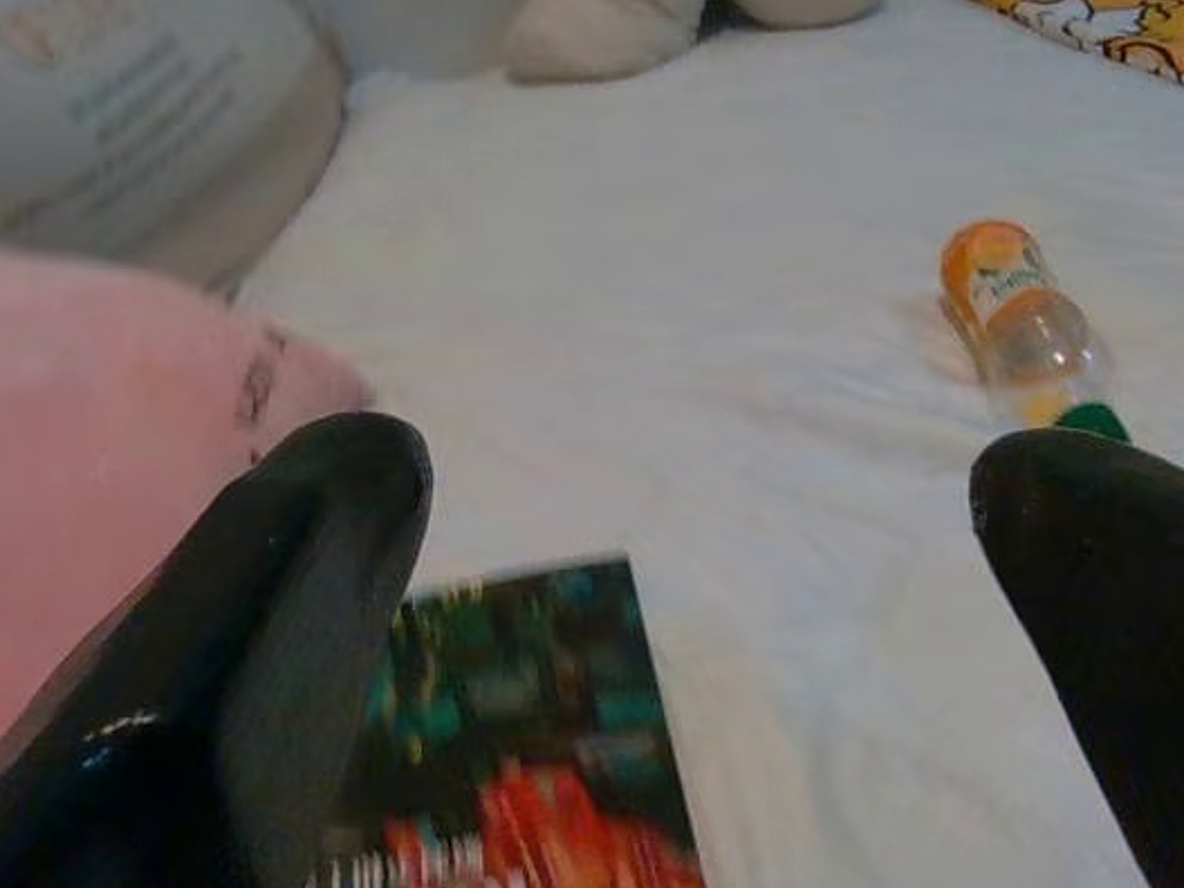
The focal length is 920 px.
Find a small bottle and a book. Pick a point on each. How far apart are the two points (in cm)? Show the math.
Small bottle: pixel (1034, 344), depth: about 47.4 cm
Book: pixel (510, 781), depth: about 32.7 cm
Offset in the image plane: about 29.7 cm
Depth offset = 47.4 - 32.7 = 14.7 cm
Straight-line distance = sqrt(offset in the image plane^2 + depth offset^2) = sqrt(29.7^2 + 14.7^2) = 33.1 cm
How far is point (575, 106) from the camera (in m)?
1.010
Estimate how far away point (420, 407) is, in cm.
56.3
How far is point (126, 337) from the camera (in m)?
0.401
